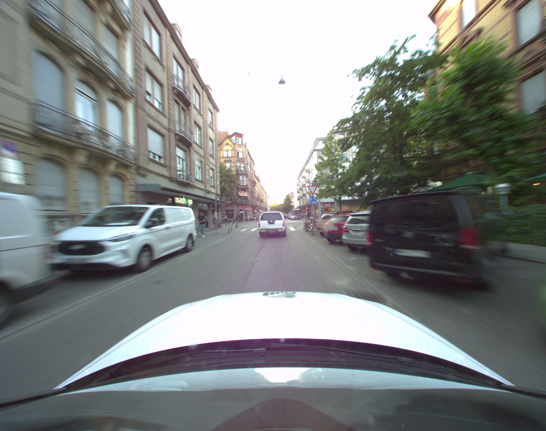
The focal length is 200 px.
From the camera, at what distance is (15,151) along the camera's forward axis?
186 inches

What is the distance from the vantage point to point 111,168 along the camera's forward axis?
927 centimetres

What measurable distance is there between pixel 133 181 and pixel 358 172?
13099 mm

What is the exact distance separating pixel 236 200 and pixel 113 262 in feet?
133

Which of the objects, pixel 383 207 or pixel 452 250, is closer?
pixel 452 250

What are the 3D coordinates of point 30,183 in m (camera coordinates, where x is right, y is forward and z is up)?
(-7.70, 6.38, 0.95)

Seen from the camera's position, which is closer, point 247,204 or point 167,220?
point 167,220

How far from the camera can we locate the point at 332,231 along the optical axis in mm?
9682

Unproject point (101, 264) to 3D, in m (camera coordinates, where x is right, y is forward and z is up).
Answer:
(-4.18, 4.88, -1.18)

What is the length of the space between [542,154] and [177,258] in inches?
655

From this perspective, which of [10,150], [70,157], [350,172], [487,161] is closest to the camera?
[10,150]

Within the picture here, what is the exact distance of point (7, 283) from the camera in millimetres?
2903

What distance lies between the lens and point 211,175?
80.4ft

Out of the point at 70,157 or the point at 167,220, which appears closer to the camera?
the point at 167,220

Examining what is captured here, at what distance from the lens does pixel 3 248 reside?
9.23ft

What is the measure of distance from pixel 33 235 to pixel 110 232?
2.00 metres

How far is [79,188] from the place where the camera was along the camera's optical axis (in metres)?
8.00

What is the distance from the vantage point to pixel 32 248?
10.3 ft

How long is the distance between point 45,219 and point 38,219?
8cm

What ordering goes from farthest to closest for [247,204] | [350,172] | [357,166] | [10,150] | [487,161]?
1. [247,204]
2. [350,172]
3. [357,166]
4. [487,161]
5. [10,150]

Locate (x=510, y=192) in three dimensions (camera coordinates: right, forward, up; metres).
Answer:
(9.40, 8.21, 0.88)

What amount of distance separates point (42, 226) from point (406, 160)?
57.3 feet

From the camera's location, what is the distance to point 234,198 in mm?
43757
